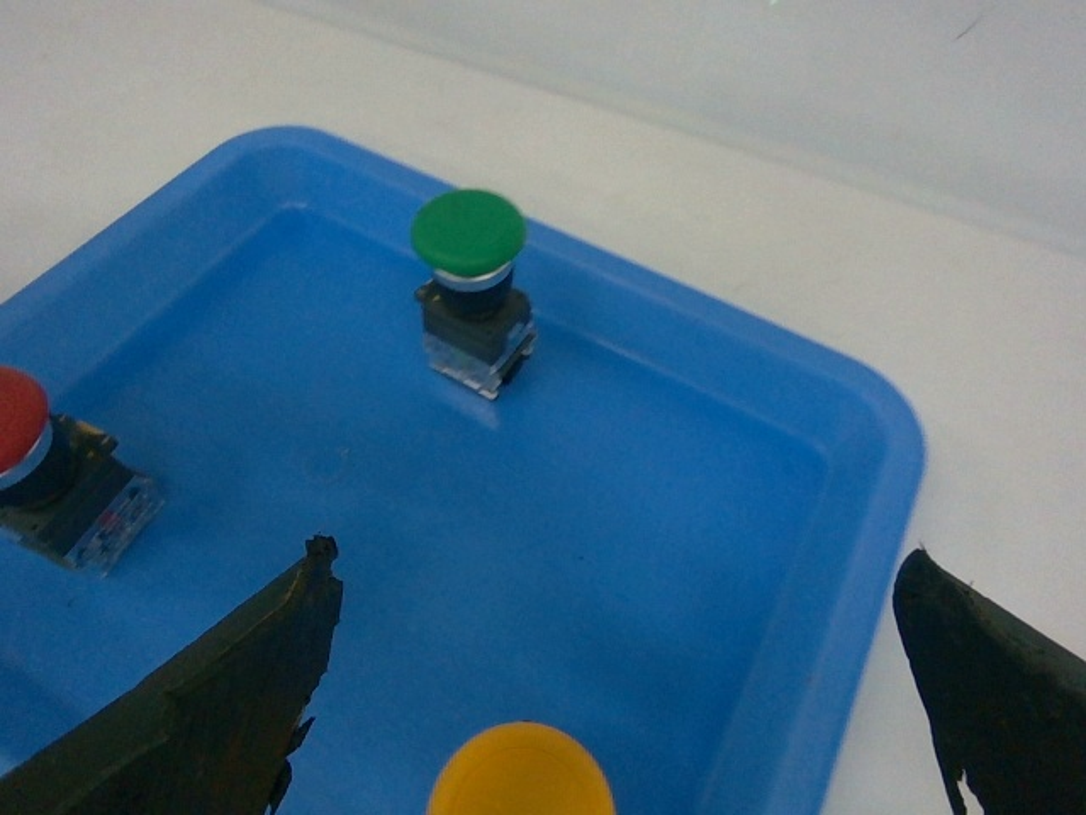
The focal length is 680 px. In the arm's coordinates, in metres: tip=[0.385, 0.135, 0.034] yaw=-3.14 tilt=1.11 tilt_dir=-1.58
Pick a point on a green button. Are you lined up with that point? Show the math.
Green button: at (469, 233)
Spot straight below the gripper: (577, 731)
Error right in the image ≈ -0.039 m
Error up in the image ≈ 0.132 m
Image right, in the arm's axes = (cos(yaw), sin(yaw)) = (cos(-3.14), sin(-3.14)) = (-1.000, -0.002)
Image up, in the arm's axes = (-sin(yaw), cos(yaw)) = (0.002, -1.000)
Move = error right × image right + error up × image up = -0.039 × (-1.000, -0.002) + 0.132 × (0.002, -1.000) = (0.039, -0.132) m
New position = tip + move = (0.385, 0.135) + (0.039, -0.132) = (0.424, 0.003) m
Length of the move = √(0.039² + (-0.132)²) = 0.138 m
Lined up (within 0.02 m)? 0.138 ≥ 0.02, so no
